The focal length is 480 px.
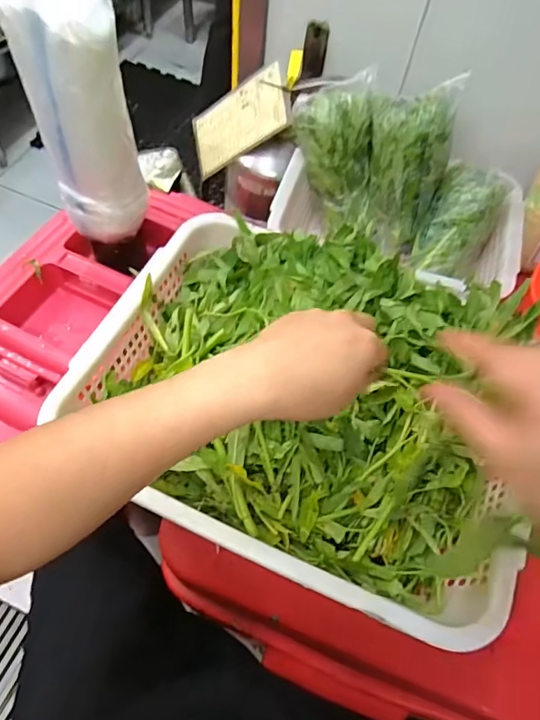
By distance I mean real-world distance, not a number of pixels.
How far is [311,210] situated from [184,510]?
510mm

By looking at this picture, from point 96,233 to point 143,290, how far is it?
12.2cm

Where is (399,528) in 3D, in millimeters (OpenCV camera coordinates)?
(127, 166, 459)

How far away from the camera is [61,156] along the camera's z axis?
51.3 cm

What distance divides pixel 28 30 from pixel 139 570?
547mm

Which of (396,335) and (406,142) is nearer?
(396,335)

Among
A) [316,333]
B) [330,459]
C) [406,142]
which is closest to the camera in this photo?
[316,333]

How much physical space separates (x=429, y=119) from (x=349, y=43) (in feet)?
0.67

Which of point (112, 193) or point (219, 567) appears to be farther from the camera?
point (112, 193)

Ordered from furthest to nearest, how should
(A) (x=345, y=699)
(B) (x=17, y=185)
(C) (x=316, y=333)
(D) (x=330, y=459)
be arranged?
1. (B) (x=17, y=185)
2. (A) (x=345, y=699)
3. (D) (x=330, y=459)
4. (C) (x=316, y=333)

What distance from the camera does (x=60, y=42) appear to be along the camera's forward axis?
425 mm

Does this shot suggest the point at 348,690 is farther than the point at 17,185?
No

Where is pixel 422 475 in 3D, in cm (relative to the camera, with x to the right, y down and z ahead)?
(15.1, 11.6, 47.1)

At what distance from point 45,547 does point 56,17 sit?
1.378ft

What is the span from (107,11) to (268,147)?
38.4 cm

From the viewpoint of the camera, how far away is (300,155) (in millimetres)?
692

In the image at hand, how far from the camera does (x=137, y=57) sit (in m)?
1.94

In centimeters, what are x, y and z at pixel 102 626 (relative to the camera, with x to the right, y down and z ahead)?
(-17.3, 27.6, 46.7)

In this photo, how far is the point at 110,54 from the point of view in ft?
1.45

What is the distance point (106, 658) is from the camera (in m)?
0.43

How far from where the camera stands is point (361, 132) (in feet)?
2.12

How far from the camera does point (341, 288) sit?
0.51m

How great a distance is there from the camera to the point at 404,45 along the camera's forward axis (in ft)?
2.26
